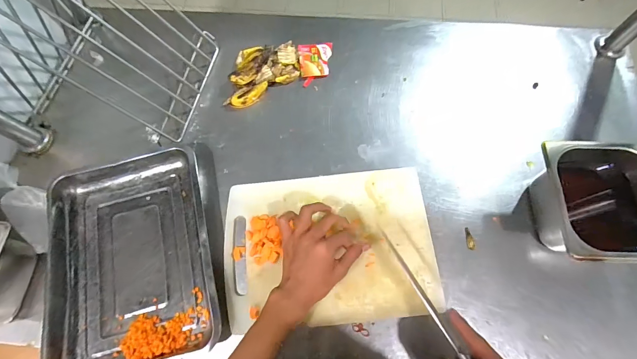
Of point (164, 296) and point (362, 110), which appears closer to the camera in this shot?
point (164, 296)

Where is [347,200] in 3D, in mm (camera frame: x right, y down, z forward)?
(50, 37, 539)

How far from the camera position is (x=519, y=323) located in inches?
18.89

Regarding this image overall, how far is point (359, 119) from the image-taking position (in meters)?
0.60

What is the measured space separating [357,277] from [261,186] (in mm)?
224

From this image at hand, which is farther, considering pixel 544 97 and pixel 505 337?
pixel 544 97

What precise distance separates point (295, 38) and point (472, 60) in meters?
0.38

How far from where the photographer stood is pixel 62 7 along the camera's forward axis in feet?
1.72

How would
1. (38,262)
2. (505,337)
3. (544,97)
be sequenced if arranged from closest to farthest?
(505,337) → (38,262) → (544,97)

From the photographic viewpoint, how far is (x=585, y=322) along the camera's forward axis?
18.87 inches

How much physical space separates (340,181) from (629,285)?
0.48 metres

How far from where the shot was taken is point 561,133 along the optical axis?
566mm

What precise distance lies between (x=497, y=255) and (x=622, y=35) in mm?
501

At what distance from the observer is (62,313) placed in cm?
47.7

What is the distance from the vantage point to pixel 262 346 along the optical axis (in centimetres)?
39.2

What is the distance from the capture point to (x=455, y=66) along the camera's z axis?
0.65m

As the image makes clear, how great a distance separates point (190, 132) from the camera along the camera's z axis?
1.962 feet

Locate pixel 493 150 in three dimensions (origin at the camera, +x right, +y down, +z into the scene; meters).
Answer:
(0.323, -0.054, 0.575)

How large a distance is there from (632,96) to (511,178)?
30.1 centimetres

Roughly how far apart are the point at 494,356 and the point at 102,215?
62.1 cm

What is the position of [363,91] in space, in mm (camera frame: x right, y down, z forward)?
(90, -175, 620)

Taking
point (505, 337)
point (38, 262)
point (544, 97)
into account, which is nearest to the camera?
point (505, 337)
